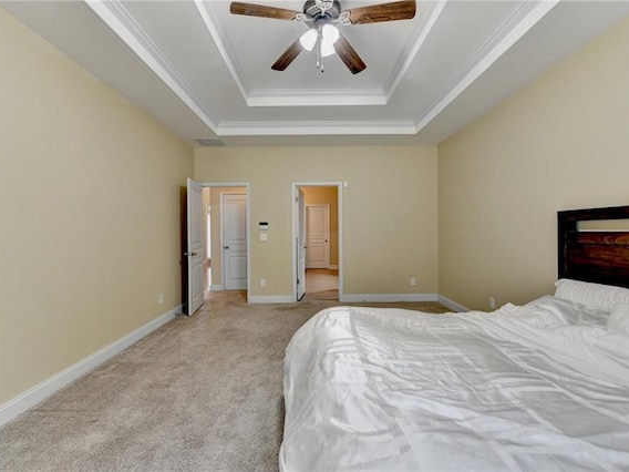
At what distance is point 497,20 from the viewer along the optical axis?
6.52ft

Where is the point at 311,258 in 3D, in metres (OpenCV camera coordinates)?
(-0.07, 0.73, 8.84)

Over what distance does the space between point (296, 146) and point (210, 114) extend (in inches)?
54.3

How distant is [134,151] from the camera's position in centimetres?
313

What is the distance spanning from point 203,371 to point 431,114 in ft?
12.4

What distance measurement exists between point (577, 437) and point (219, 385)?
7.01 feet

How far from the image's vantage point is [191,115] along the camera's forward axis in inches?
133

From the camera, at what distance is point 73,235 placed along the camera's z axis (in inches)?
92.7

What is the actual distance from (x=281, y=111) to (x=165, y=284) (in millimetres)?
2780

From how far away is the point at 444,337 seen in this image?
4.96ft

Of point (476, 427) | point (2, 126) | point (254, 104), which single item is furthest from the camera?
point (254, 104)

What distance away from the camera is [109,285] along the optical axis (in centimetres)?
275

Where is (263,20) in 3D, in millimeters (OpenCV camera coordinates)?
(-422, -1783, 2278)

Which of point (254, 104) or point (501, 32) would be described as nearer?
point (501, 32)

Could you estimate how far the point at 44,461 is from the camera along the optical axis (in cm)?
149

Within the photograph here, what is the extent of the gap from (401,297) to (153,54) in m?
4.38

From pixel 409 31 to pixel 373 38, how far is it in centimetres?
31

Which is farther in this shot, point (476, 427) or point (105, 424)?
point (105, 424)

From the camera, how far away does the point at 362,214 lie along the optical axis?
14.9 feet

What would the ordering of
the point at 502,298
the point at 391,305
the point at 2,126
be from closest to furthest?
the point at 2,126 < the point at 502,298 < the point at 391,305

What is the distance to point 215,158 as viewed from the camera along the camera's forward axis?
181 inches

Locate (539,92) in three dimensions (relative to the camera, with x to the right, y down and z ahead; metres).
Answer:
(2.03, -1.29, 2.38)

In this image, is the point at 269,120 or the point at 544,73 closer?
the point at 544,73
